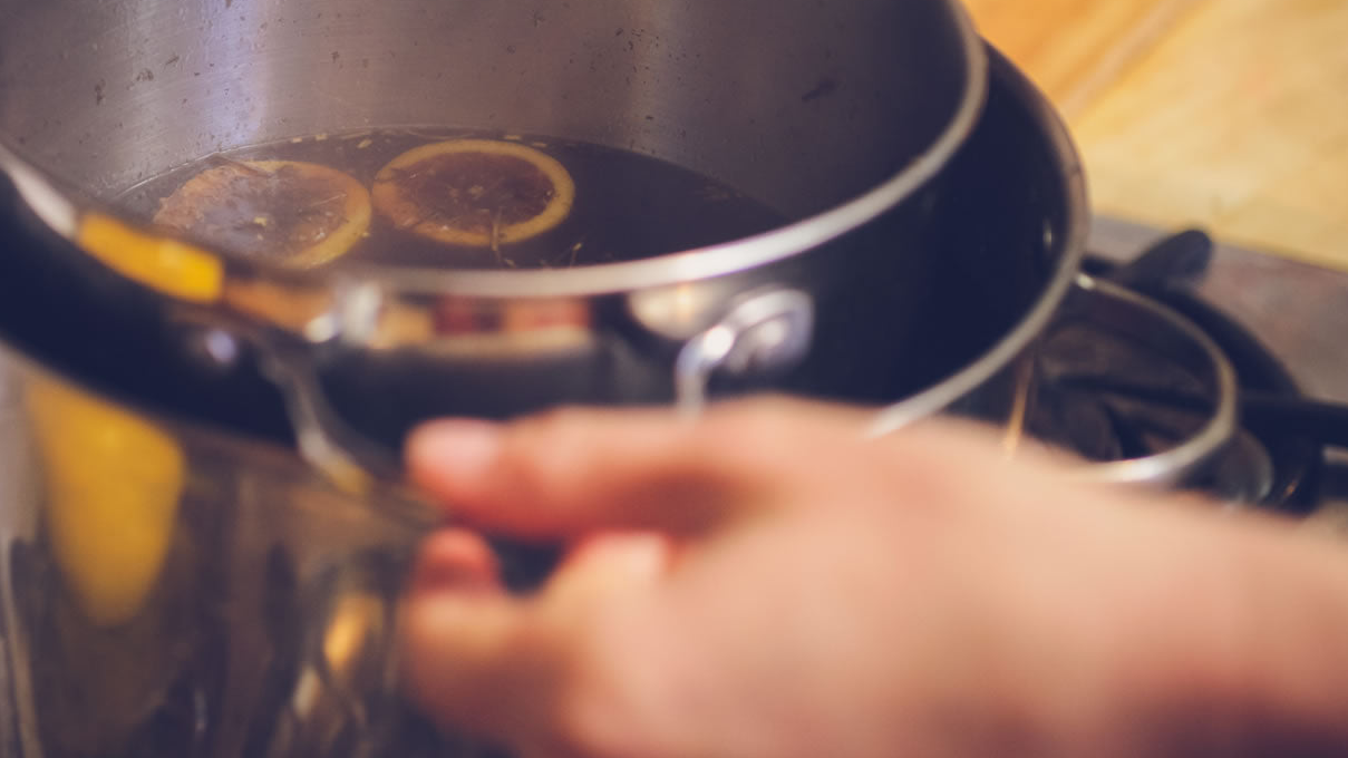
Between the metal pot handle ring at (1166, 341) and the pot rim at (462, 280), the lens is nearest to the pot rim.
